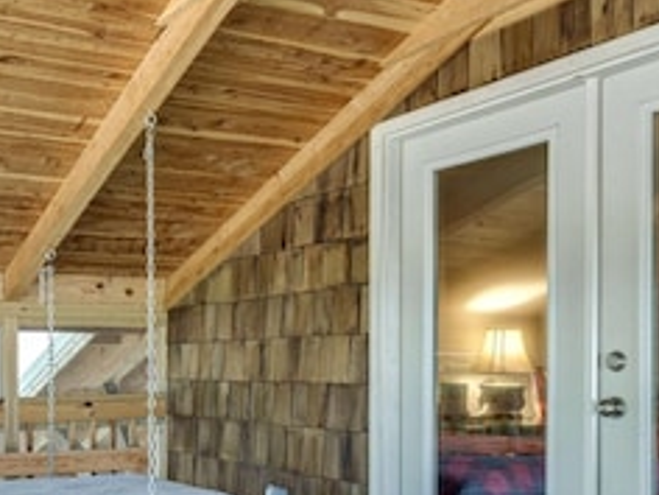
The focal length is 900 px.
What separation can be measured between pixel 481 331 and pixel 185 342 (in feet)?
7.25

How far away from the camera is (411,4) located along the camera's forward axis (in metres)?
3.71

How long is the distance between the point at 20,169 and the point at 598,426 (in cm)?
264

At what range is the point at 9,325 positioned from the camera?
486 cm

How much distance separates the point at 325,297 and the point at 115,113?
1.28 metres

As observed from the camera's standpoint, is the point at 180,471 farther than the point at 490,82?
Yes

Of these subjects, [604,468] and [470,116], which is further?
[470,116]

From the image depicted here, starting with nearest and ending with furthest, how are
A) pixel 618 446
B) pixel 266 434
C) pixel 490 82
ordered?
pixel 618 446, pixel 490 82, pixel 266 434

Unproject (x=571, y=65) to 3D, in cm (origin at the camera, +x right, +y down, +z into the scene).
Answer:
(78, -59, 338)

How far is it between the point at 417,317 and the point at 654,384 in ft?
3.46

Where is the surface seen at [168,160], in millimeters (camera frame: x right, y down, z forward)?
(-765, -399, 4275)

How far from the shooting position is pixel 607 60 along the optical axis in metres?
3.28

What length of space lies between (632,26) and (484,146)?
0.67 metres

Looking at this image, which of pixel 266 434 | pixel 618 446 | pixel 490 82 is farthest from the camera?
pixel 266 434

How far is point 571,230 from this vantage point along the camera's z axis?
3.34 m

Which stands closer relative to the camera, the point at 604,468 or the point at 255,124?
the point at 604,468

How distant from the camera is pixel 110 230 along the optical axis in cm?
480

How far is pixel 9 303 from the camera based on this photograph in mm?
4866

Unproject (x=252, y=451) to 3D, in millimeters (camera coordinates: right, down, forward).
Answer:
(-405, 1075, 4662)

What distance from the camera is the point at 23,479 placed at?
3.94 meters

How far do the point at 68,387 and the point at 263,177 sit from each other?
2.05 metres

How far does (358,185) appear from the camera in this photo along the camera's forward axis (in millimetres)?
4145

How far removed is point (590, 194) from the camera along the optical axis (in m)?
3.28
